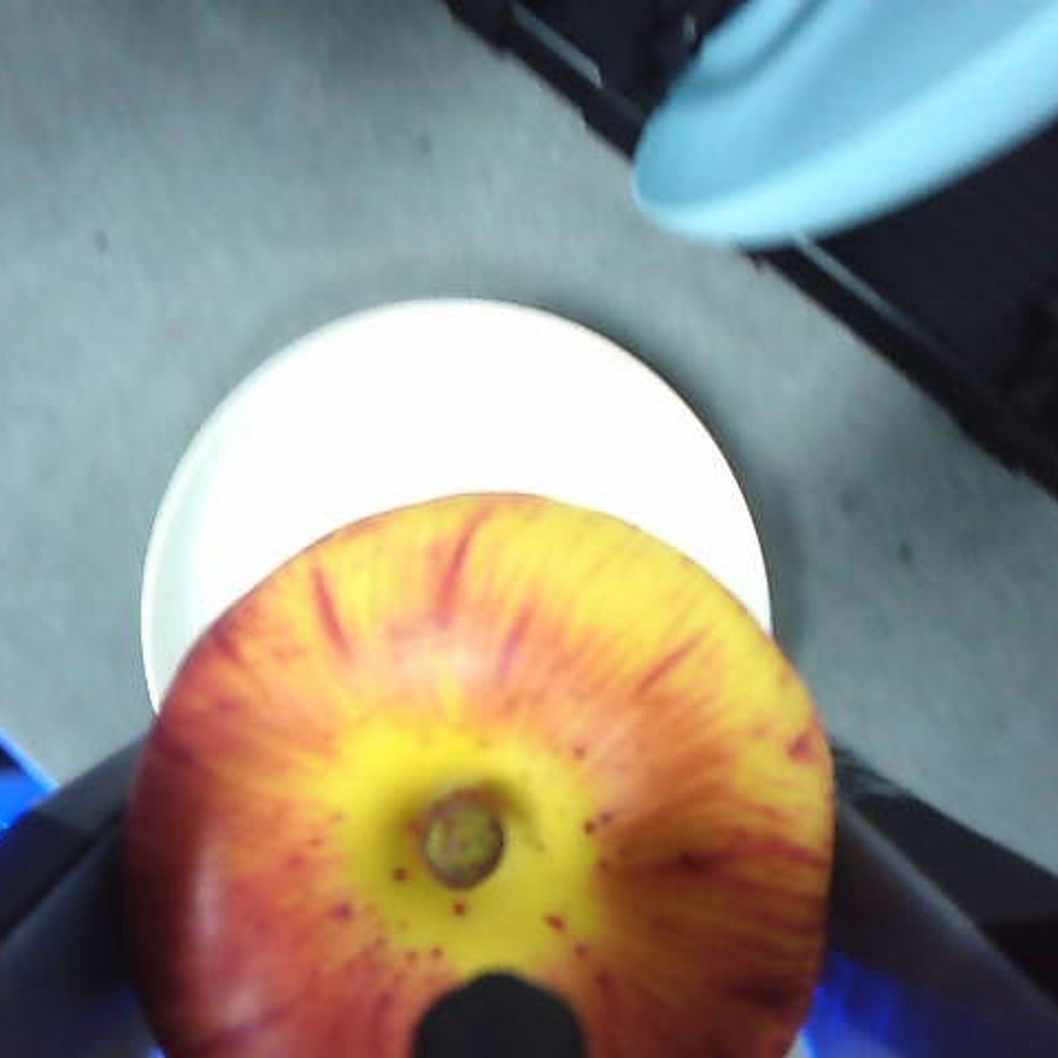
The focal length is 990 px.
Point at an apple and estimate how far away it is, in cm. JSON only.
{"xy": [477, 796], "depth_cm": 8.7}
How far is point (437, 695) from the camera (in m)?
0.087
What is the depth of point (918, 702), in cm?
33.3
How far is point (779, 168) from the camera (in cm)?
22.0
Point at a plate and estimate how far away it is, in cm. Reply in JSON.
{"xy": [424, 422], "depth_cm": 34.8}
